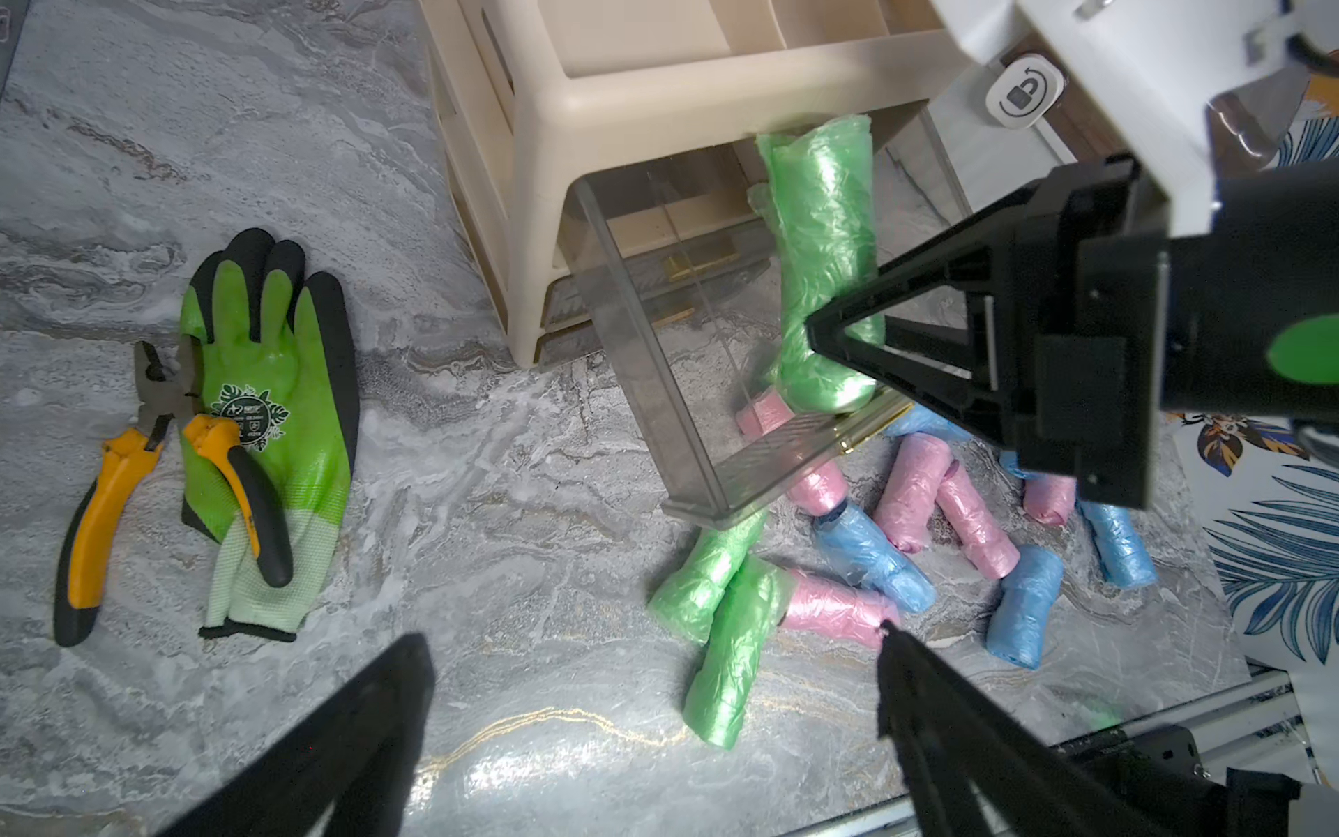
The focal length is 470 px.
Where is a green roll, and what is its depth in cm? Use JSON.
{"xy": [755, 602], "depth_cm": 33.8}
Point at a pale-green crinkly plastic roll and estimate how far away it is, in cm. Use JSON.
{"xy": [816, 204], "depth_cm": 18.7}
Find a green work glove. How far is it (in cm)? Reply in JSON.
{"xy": [267, 323], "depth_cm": 30.3}
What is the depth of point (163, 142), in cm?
32.6
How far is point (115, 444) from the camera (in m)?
0.267
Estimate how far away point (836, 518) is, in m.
0.380
